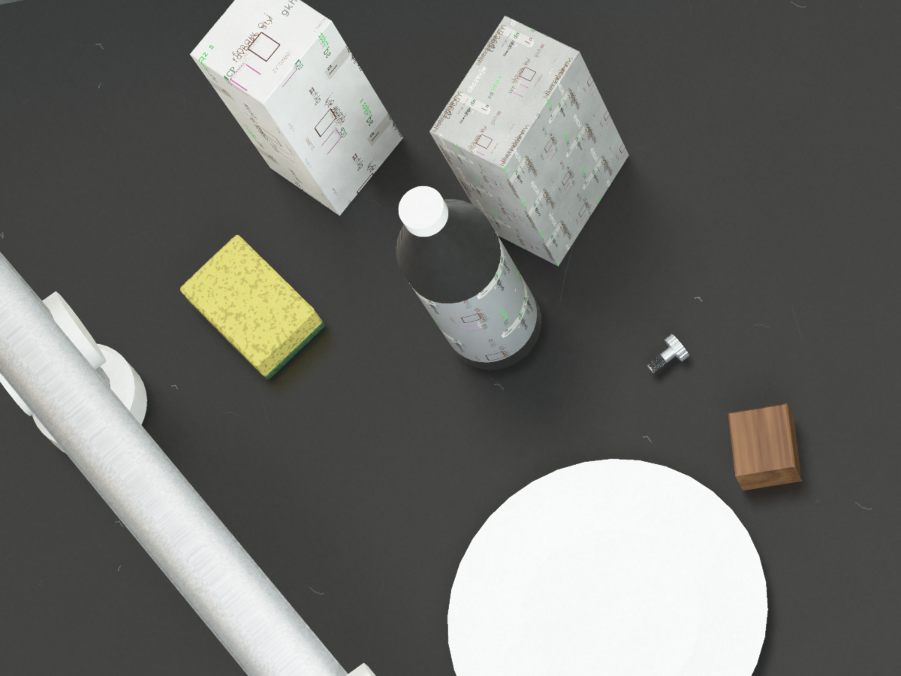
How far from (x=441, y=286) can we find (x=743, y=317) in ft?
0.760

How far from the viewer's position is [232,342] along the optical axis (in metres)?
2.453

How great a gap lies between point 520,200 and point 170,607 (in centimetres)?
37.7

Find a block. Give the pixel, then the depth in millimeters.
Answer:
(764, 447), 2323 millimeters

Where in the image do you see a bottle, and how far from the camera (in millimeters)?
(466, 279), 2293 millimeters

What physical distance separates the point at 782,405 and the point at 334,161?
36.7cm

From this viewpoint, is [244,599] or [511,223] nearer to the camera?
[244,599]

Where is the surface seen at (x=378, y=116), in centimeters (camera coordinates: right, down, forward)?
(-5.1, -15.6, 246.5)

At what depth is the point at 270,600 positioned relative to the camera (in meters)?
2.051

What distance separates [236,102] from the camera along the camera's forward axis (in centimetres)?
239.4

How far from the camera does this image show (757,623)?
7.540 feet

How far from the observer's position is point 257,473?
244.2cm

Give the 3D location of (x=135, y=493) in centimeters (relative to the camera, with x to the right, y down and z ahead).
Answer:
(-18.7, 9.2, 207.3)

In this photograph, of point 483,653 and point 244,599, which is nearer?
point 244,599

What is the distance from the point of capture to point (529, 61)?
7.600 feet

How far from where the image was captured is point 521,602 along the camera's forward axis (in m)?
2.355

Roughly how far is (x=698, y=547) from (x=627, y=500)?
0.198 ft

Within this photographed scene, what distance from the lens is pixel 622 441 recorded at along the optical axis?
2.384m

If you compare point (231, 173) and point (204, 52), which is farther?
point (231, 173)
